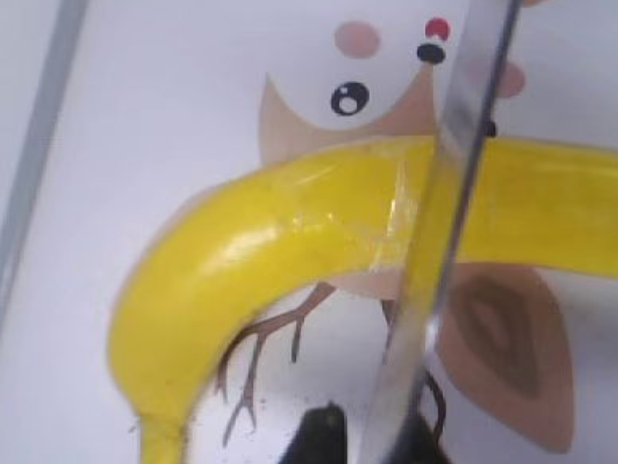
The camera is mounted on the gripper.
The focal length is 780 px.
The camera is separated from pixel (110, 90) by 23.1 centimeters.
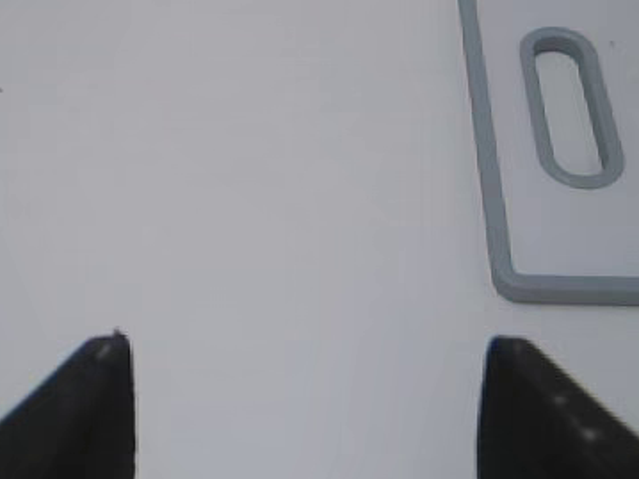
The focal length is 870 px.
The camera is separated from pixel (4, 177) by 42.7 centimeters.
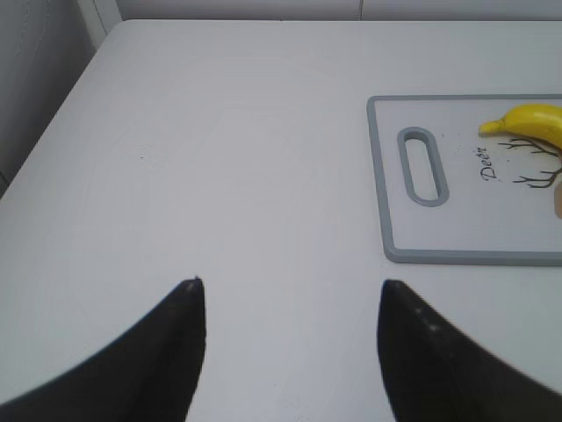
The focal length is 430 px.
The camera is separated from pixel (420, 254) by 37.3 centimeters.
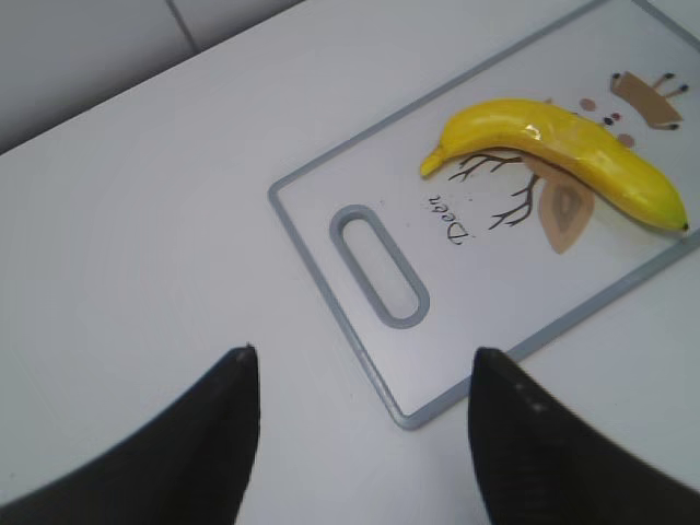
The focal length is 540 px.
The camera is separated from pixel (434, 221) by 41.0 centimeters.
